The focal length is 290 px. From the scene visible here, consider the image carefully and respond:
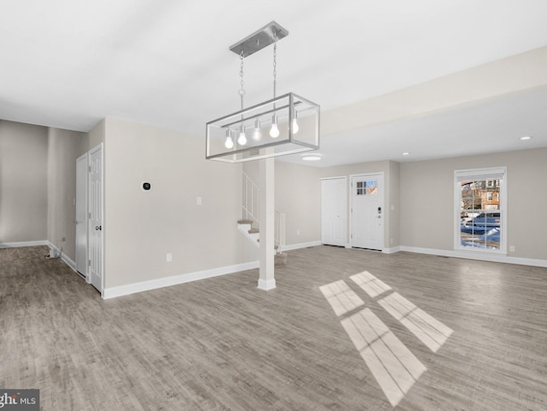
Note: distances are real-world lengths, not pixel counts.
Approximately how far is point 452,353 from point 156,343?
268 cm

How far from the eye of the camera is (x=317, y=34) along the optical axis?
2049mm

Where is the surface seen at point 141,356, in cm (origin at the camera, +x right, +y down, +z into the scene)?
(-113, 130, 250)

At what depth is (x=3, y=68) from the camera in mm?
2647

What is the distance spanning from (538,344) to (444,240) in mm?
4932

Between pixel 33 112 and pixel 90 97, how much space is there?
1180mm

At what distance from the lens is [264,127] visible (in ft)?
15.0

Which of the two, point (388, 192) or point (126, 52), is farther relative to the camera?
point (388, 192)

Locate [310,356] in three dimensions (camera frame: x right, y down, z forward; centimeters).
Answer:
(32, 130, 247)

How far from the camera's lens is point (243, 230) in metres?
5.41

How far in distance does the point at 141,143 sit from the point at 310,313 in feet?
11.2

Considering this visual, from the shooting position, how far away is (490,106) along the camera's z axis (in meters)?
3.44

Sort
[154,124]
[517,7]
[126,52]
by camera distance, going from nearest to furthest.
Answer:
[517,7]
[126,52]
[154,124]

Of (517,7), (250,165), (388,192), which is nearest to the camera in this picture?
(517,7)

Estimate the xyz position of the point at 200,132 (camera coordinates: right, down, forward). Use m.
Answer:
(-1.22, -1.22, 4.86)

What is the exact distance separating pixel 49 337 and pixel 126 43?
9.24ft

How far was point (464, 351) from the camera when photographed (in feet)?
8.23

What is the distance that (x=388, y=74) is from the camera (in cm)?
268

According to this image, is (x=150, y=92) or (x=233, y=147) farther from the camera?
(x=150, y=92)

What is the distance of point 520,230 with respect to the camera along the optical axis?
20.0ft

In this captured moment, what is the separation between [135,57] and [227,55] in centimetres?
77

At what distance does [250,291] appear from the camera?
4323 mm

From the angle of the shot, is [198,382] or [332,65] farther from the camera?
[332,65]
